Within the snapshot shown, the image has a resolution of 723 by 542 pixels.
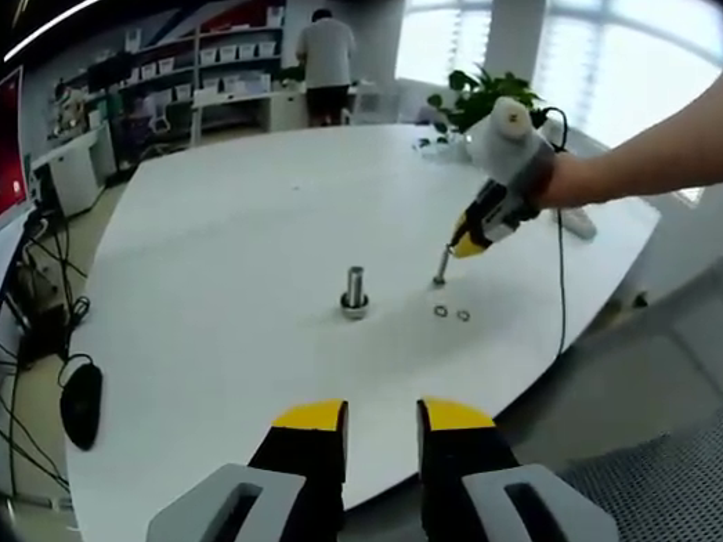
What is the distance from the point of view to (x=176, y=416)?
0.761ft

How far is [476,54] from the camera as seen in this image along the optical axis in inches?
92.92

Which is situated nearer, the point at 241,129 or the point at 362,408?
the point at 362,408

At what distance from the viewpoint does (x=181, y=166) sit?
765 millimetres

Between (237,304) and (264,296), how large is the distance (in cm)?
3.9

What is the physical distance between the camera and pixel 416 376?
0.298 metres

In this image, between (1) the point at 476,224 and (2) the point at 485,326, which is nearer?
(1) the point at 476,224

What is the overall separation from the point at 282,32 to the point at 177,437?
540.5 cm

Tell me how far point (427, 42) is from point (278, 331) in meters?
3.969

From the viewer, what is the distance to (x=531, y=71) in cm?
185.1

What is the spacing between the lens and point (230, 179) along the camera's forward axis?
0.674 m

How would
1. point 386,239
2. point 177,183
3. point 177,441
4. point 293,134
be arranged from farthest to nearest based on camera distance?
point 293,134 > point 177,183 > point 386,239 > point 177,441

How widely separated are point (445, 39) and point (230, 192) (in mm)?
3480

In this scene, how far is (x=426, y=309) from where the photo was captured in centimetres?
37.7

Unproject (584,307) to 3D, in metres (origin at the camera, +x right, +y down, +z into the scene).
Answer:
(0.376, 0.063, 0.391)

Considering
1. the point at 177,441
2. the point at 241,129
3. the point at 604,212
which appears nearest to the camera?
the point at 177,441

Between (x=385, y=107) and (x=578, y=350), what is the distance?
2.567 m

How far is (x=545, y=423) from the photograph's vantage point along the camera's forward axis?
0.242 metres

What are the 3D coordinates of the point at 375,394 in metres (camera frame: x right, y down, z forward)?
(0.013, 0.126, 0.279)

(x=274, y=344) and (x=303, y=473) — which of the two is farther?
(x=274, y=344)

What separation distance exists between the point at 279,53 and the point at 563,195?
526.4 cm

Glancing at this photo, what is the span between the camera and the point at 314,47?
2056mm

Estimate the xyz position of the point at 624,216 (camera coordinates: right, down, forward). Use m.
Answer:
(1.035, -0.220, 0.797)
